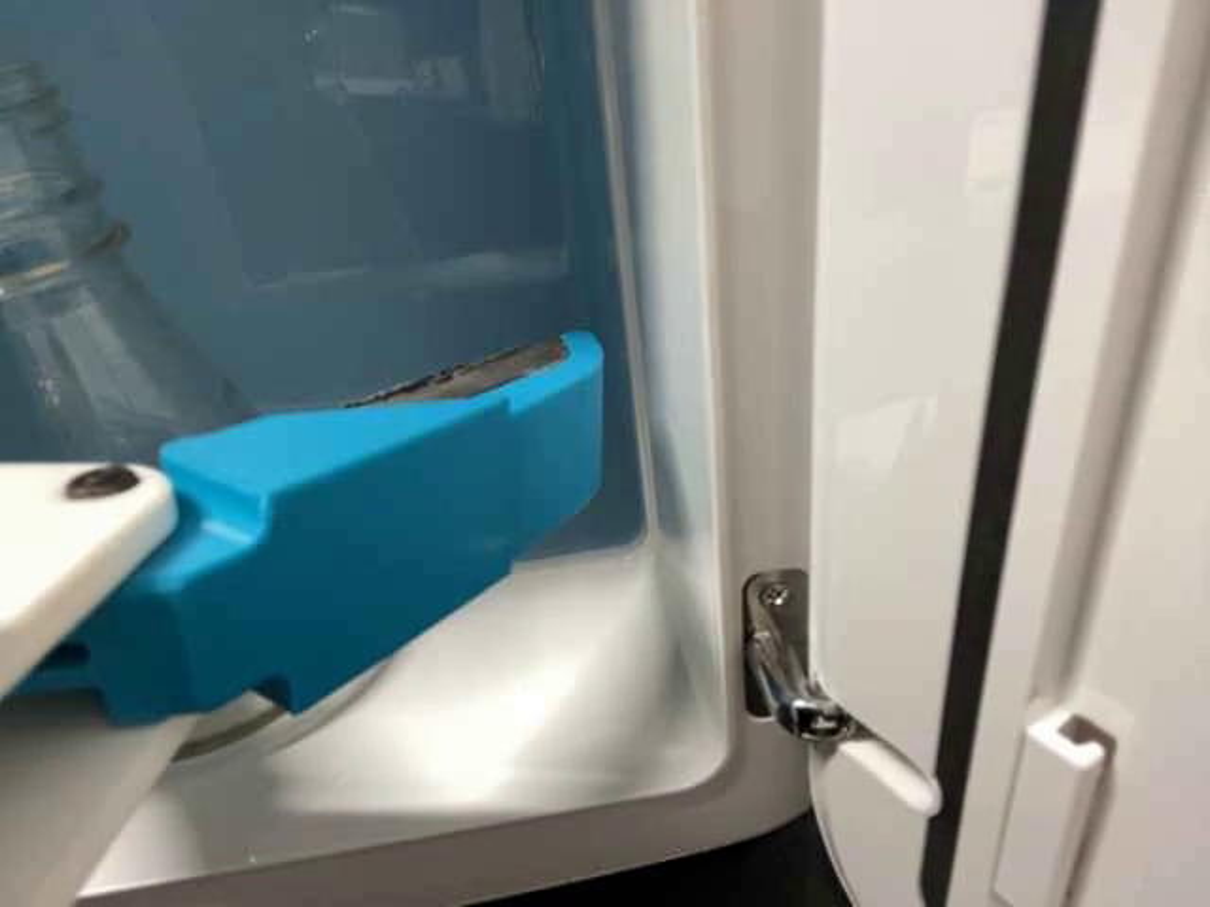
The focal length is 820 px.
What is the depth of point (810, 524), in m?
0.137
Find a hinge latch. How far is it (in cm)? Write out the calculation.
Pixel: (776, 596)
Opposite edges: (760, 573), (816, 742)
Apparent span = sqrt((816 - 760)**2 + (742 - 573)**2) = 178 px
Physical span ~ 2.9 cm
Distance = focal length * physical span / apparent span = 820 * 2.9 / 178 = 13.4 cm
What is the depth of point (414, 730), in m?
0.190
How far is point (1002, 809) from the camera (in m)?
0.111
